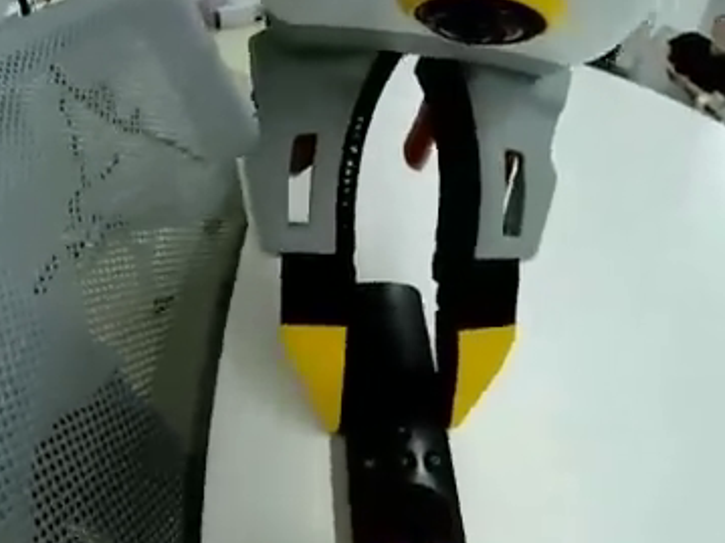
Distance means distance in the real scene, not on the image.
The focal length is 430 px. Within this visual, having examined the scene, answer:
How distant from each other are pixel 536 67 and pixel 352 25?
0.052m

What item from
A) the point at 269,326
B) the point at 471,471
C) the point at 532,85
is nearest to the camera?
the point at 532,85

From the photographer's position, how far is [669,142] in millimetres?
456

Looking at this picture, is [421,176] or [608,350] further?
[421,176]

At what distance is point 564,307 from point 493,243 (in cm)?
10.9

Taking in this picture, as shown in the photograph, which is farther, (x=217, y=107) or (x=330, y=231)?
(x=217, y=107)

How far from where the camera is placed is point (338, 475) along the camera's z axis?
13.8 cm

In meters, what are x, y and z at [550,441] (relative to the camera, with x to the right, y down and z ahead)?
(0.076, 0.068, 0.151)

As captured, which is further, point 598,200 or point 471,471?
point 598,200

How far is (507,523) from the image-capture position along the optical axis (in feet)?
0.414

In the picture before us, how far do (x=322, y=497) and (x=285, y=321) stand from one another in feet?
0.205

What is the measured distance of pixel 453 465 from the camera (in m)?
0.143

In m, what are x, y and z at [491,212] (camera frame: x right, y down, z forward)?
(0.038, -0.018, 0.122)

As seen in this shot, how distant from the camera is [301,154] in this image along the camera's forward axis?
12.3 centimetres

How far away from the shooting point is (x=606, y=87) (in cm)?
59.2

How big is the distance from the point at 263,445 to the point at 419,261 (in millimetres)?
123

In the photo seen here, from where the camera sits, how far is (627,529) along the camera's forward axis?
12.1 cm

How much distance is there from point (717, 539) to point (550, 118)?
19.5 centimetres

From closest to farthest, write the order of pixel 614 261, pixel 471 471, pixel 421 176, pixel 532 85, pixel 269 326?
pixel 532 85, pixel 471 471, pixel 269 326, pixel 614 261, pixel 421 176

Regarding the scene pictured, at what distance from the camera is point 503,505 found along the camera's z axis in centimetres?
13.1

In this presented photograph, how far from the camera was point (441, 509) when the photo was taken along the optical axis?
0.382ft

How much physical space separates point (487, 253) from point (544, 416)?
8.4 cm

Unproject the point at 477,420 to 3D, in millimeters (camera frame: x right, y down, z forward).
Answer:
(45, 59, 157)
